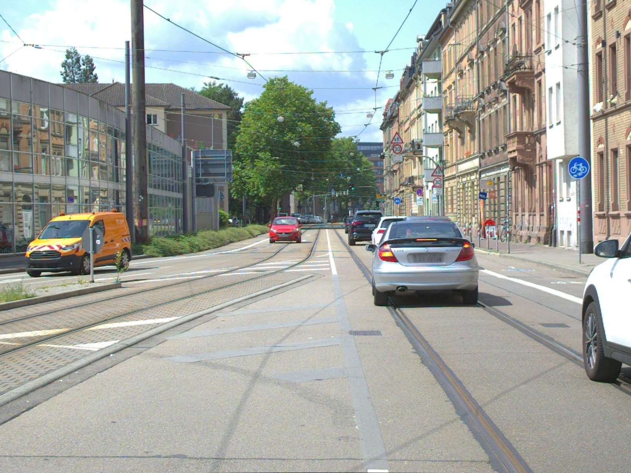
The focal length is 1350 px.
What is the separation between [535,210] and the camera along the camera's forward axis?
6253 cm

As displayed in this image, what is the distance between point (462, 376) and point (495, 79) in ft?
221

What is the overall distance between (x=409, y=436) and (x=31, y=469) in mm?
2587

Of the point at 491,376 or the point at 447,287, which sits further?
the point at 447,287

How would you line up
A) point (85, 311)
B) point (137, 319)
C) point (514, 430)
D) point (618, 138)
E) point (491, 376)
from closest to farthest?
point (514, 430) < point (491, 376) < point (137, 319) < point (85, 311) < point (618, 138)

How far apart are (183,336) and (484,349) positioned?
3.79 metres

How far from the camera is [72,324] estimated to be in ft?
60.3

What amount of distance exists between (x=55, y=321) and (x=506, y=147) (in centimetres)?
5525

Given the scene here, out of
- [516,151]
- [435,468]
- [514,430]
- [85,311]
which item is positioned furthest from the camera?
[516,151]

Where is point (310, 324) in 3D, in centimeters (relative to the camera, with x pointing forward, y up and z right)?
(1809, -118, -7)

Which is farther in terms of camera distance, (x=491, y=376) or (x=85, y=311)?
(x=85, y=311)

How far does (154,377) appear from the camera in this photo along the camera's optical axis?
12381 mm

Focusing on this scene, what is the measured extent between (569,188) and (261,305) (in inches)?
1331

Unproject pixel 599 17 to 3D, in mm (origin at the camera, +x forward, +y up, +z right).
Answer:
(46372, 7474, 9746)

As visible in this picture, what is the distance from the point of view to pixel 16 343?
15.9 m

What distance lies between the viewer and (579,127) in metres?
48.1

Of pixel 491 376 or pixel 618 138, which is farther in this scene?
pixel 618 138

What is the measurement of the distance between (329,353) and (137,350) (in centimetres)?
216

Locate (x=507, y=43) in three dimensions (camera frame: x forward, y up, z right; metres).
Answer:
(71.87, 10.18, 10.21)

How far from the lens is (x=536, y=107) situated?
202 feet

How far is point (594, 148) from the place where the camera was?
143ft

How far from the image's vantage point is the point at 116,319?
762 inches

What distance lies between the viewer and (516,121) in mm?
69102
